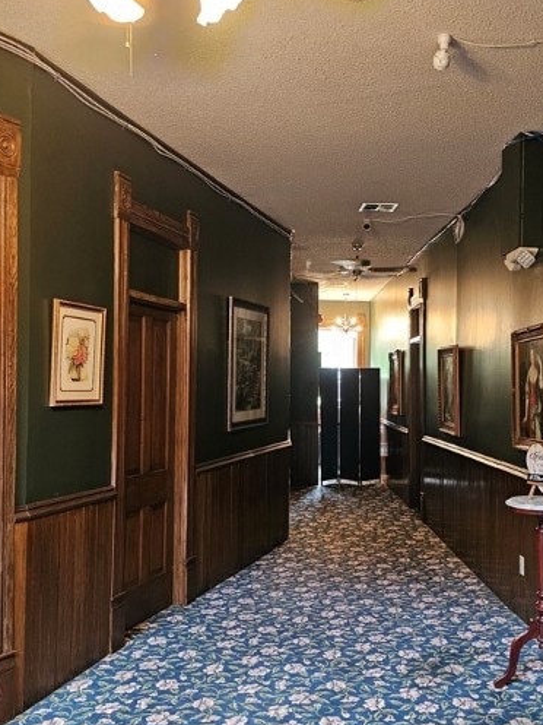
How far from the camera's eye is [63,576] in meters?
3.59

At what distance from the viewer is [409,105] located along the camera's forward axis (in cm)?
396

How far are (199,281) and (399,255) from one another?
4077mm

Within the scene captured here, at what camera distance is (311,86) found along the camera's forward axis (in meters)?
3.78

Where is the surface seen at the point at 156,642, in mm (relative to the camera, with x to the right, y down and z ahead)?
(-704, 1730, 4187)

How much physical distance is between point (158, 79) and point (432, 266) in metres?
4.67

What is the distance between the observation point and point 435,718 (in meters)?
3.06

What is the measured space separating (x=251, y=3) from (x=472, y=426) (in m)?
4.04

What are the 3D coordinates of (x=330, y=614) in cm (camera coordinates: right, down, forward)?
(42, 177, 467)

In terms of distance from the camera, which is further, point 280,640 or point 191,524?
point 191,524

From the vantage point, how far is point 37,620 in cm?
340

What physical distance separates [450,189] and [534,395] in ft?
7.02

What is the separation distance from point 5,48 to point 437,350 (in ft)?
16.9

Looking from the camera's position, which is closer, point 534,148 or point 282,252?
point 534,148

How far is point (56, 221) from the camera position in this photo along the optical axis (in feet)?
12.0

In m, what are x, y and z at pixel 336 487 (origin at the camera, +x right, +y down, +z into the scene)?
(1.08, 2.07, 11.14)

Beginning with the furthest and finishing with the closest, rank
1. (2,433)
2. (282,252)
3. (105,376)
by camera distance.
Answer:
(282,252)
(105,376)
(2,433)

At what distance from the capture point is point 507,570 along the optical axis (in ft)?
15.5

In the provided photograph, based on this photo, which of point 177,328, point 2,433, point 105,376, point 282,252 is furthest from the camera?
point 282,252

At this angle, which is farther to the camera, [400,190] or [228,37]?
[400,190]

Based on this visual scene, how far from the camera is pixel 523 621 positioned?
4337 mm

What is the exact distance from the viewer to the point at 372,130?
4368mm

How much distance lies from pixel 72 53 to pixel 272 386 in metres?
3.84
